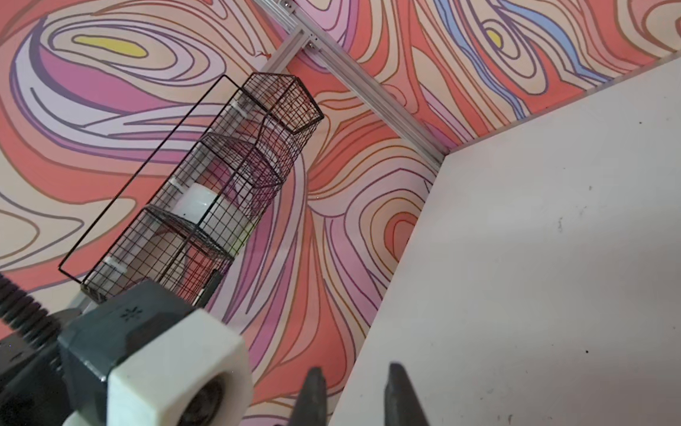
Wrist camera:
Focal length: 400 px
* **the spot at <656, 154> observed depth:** 39.4 centimetres
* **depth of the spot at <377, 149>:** 80.4 centimetres
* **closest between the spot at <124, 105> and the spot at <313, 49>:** the spot at <124, 105>
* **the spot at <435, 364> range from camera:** 49.8 centimetres
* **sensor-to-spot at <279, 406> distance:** 65.9 centimetres
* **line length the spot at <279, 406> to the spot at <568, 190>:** 51.3 centimetres
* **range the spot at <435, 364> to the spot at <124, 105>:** 56.7 centimetres
